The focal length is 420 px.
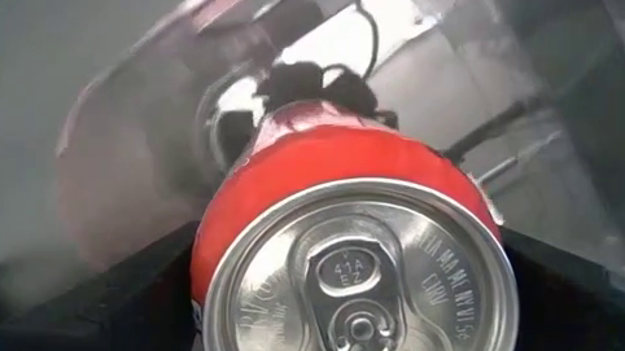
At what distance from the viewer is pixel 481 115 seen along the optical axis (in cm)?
20.3

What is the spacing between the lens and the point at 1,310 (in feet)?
0.68

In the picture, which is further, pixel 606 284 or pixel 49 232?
pixel 49 232

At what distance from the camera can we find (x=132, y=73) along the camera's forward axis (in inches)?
7.33

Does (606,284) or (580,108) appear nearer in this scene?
(606,284)

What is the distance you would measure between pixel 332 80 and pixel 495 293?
0.459 ft

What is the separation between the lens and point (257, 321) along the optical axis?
2.81 inches

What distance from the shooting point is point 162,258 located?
0.260ft

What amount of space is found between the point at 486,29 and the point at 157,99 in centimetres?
15.5

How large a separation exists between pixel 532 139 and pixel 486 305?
0.16m

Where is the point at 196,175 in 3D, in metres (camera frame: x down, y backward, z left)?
(0.000, -0.198, 0.055)

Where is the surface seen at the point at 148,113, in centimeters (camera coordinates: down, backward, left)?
(-2.9, -19.0, 7.6)

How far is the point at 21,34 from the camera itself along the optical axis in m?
0.18

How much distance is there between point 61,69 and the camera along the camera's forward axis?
0.600ft

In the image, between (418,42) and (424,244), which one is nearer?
(424,244)

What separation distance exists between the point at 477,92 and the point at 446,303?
152mm

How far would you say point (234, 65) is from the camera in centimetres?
18.9

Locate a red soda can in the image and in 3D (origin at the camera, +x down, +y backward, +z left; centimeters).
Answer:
[354, 253], at (1.3, -7.0, -0.7)
